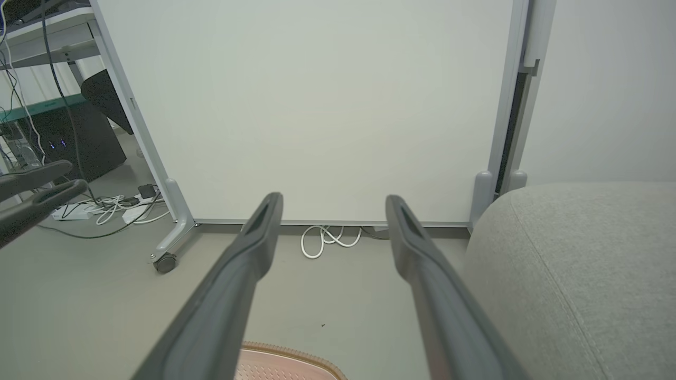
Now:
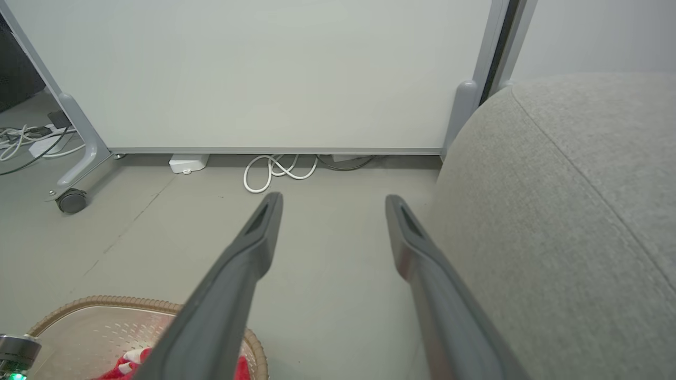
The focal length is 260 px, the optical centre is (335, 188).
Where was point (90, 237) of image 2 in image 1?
[180, 293]
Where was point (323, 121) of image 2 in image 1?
[368, 200]
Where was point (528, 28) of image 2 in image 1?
[527, 133]
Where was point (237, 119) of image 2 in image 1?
[300, 199]
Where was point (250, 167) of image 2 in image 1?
[305, 235]
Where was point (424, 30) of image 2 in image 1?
[446, 138]
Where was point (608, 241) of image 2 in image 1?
[554, 304]
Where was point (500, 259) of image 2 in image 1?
[505, 315]
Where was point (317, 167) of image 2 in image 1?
[361, 236]
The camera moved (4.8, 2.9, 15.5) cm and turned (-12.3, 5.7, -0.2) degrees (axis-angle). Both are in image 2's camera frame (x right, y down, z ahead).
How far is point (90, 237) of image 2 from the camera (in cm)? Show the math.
Same point in image 1: (180, 293)
Lens distortion: too large to triangulate
Estimated depth ≈ 58.1 cm
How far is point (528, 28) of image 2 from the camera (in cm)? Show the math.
Same point in image 1: (527, 133)
Lens distortion: too large to triangulate
Estimated depth ≈ 44.5 cm
